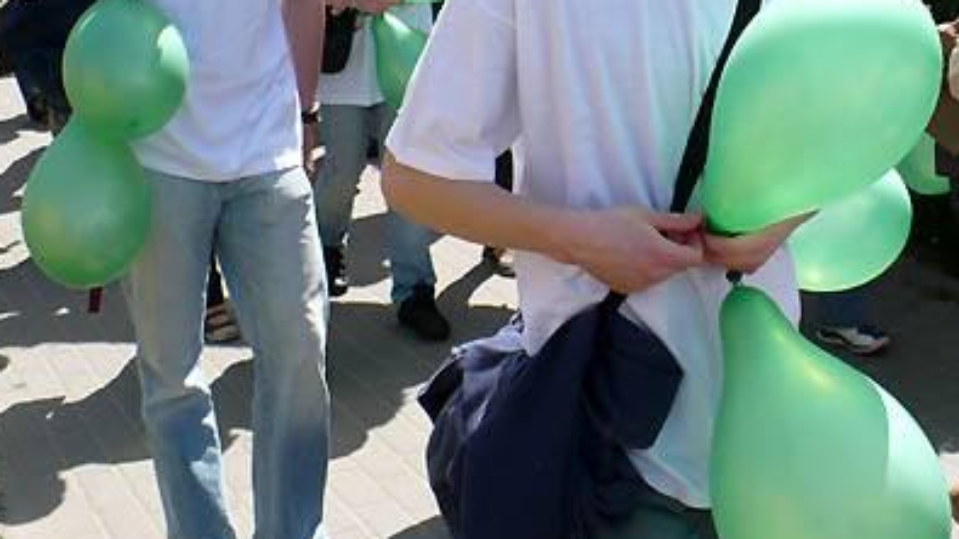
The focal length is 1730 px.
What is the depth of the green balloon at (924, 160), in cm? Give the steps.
Endpoints: (922, 134), (943, 195)
Actual size ≈ 18.1 cm
Size in pixels = √((943 - 922)² + (195 - 134)²) = 65 px
Distance = focal length · actual size / size in pixels = 1730 · 18.1 / 65 = 481.7 cm
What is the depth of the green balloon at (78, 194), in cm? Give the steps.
Endpoints: (79, 120), (79, 289)
Actual size ≈ 37.3 cm
Size in pixels = 289 - 120 = 169 px
Distance = focal length · actual size / size in pixels = 1730 · 37.3 / 169 = 381.8 cm
